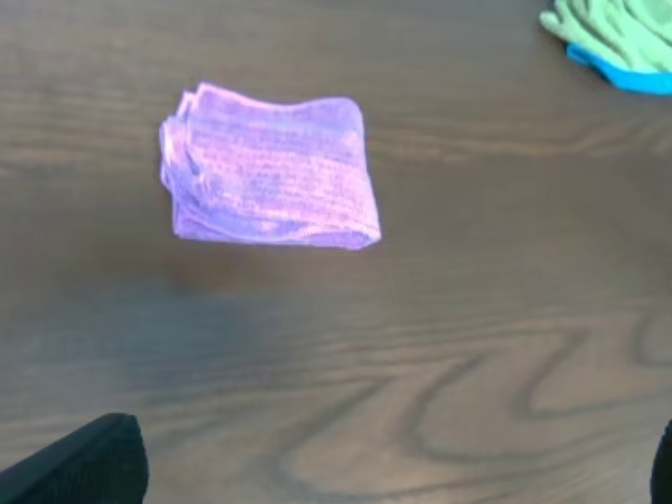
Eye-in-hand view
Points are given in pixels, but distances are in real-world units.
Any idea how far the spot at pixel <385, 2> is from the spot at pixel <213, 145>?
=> roughly 31.7 centimeters
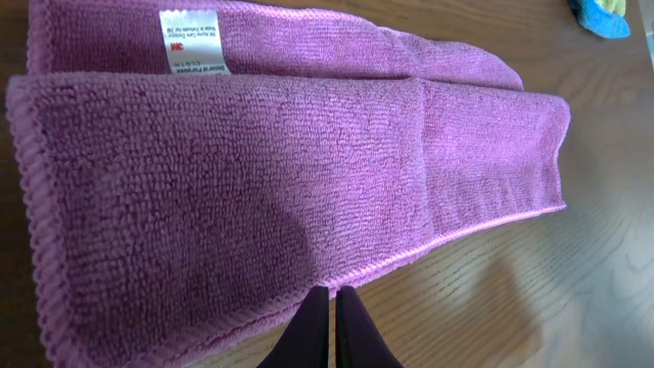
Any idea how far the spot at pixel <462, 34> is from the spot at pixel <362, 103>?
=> roughly 15.9 centimeters
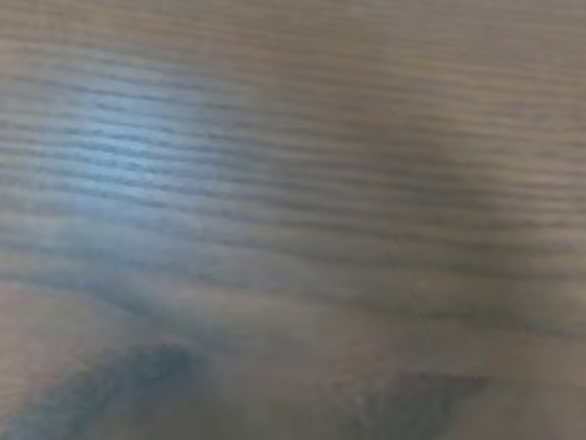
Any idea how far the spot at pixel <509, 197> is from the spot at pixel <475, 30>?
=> roughly 6.8 centimeters
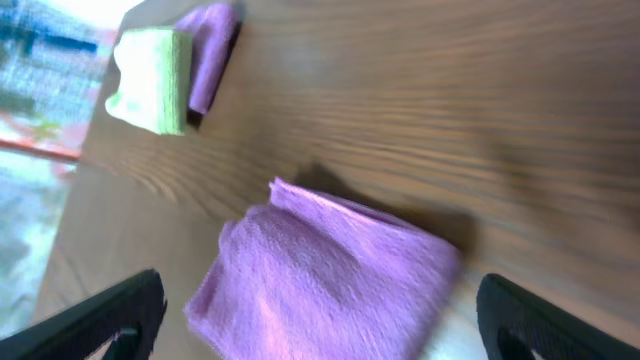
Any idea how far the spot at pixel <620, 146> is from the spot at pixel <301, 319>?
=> roughly 17.1 centimeters
